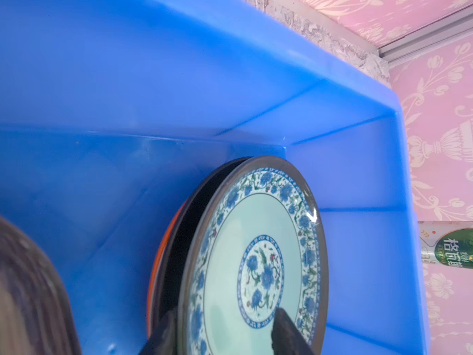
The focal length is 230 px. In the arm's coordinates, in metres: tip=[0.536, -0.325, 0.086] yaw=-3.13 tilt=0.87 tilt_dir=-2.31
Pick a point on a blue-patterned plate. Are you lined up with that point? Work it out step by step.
Blue-patterned plate: pixel (255, 264)
Spot straight below the gripper: (197, 308)
Offset right in the image ≈ 0.053 m
Offset up in the image ≈ 0.011 m
Image right, in the arm's axes = (cos(yaw), sin(yaw)) = (cos(-3.13), sin(-3.13)) = (-1.000, -0.012)
Image up, in the arm's axes = (-sin(yaw), cos(yaw)) = (0.012, -1.000)
Move = offset right * image right + offset up * image up = 0.053 * (-1.000, -0.012) + 0.011 * (0.012, -1.000) = (-0.053, -0.012) m
Goal = tip + move = (0.536, -0.325) + (-0.053, -0.012) = (0.483, -0.337) m
Length of the move = sqrt((-0.053)^2 + (-0.012)^2) = 0.054 m
Lined up (within 0.02 m)? 0.054 >= 0.02, so no
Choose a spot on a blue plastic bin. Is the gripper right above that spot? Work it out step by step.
Blue plastic bin: pixel (77, 98)
Spot straight below the gripper: (197, 308)
Offset right in the image ≈ -0.053 m
Offset up in the image ≈ 0.081 m
Image right, in the arm's axes = (cos(yaw), sin(yaw)) = (cos(-3.13), sin(-3.13)) = (-1.000, -0.012)
Image up, in the arm's axes = (-sin(yaw), cos(yaw)) = (0.012, -1.000)
Move = offset right * image right + offset up * image up = -0.053 * (-1.000, -0.012) + 0.081 * (0.012, -1.000) = (0.054, -0.080) m
Goal = tip + move = (0.536, -0.325) + (0.054, -0.080) = (0.590, -0.405) m
Length of the move = sqrt(0.054^2 + (-0.080)^2) = 0.097 m
Lined up (within 0.02 m)? 0.097 >= 0.02, so no
